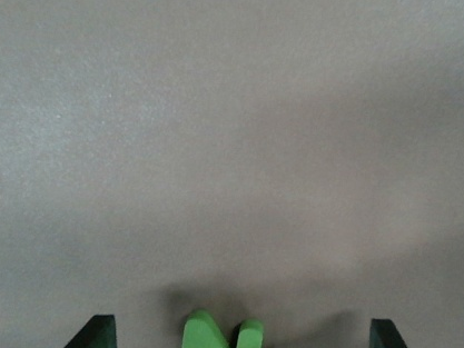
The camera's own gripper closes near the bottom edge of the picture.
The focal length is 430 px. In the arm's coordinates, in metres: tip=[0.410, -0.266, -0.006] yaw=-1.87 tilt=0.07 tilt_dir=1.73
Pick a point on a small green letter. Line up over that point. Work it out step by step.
Small green letter: pixel (204, 340)
Spot straight below the gripper: (243, 338)
Offset right in the image ≈ -0.014 m
Offset up in the image ≈ 0.002 m
Image right, in the arm's axes = (cos(yaw), sin(yaw)) = (cos(-1.87), sin(-1.87)) = (-0.295, -0.956)
Image up, in the arm's axes = (-sin(yaw), cos(yaw)) = (0.956, -0.295)
Move = offset right * image right + offset up * image up = -0.014 * (-0.295, -0.956) + 0.002 * (0.956, -0.295) = (0.006, 0.013) m
Goal = tip + move = (0.410, -0.266) + (0.006, 0.013) = (0.416, -0.253) m
Length of the move = sqrt(0.006^2 + 0.013^2) = 0.014 m
Already lined up (within 0.02 m)? 0.014 < 0.02, so yes
